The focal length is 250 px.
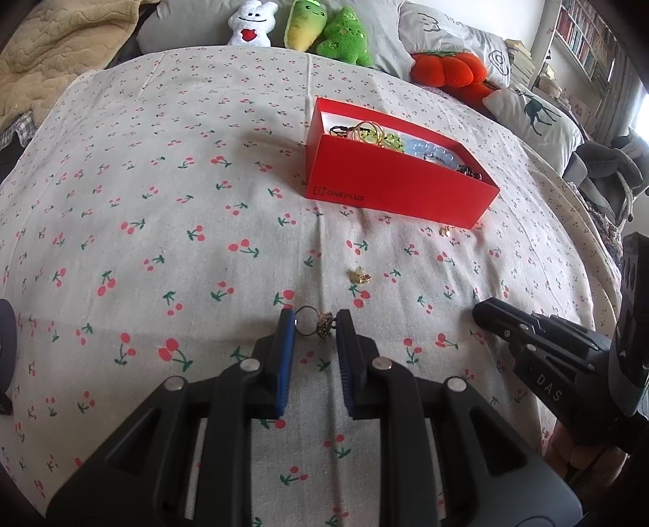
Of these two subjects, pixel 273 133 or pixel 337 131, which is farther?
pixel 273 133

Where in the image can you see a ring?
[312,324]

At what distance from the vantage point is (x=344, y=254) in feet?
0.54

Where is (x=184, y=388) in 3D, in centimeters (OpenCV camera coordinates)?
(-3.9, 4.1, 6.1)

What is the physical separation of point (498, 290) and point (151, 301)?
26.0 cm

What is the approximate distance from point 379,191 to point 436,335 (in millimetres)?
116

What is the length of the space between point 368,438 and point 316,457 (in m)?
0.03

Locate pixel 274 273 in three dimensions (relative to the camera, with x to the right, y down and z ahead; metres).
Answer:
(-0.023, 0.011, 0.143)

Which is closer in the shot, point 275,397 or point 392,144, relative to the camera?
point 275,397

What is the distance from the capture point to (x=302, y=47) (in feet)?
1.57

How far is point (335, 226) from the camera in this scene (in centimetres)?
17.5

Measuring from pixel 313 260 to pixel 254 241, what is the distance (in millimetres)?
38

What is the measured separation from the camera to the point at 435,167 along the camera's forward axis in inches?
6.61

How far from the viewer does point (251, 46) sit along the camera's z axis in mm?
356

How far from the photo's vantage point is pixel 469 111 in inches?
18.89

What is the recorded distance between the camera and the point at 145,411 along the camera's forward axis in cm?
4.8

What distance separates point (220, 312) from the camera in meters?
0.12

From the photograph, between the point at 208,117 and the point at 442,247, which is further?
the point at 208,117
